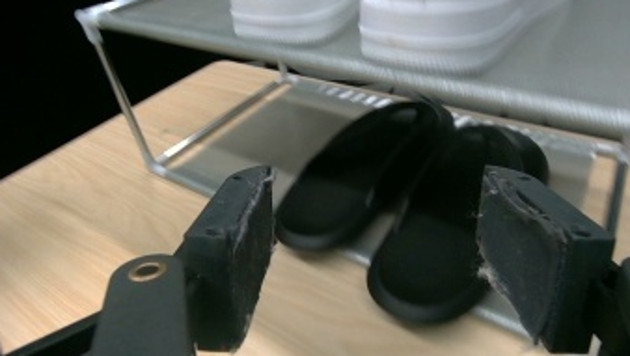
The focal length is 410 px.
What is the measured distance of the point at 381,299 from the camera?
296 mm

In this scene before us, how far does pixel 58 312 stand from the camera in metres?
0.370

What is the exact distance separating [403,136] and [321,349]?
232 mm

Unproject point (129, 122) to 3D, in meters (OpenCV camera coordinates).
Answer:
(-0.208, -0.063, 0.468)

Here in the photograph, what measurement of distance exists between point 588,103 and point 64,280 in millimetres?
445

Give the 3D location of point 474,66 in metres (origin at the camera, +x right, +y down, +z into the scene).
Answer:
(0.086, -0.060, 0.212)

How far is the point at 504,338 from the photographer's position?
293mm

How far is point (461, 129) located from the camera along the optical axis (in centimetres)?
43.7

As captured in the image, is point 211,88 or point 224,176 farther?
point 211,88

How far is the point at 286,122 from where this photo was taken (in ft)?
1.816

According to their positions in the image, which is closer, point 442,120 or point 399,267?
point 399,267

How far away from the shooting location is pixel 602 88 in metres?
0.196

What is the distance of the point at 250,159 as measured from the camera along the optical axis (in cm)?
49.9

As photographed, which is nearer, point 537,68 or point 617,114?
point 617,114

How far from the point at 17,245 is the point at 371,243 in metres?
0.373

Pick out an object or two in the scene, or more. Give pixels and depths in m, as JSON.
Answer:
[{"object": "black slippers", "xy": [429, 233], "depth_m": 0.331}]

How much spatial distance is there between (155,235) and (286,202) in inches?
5.77

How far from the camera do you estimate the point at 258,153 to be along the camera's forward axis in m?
0.505
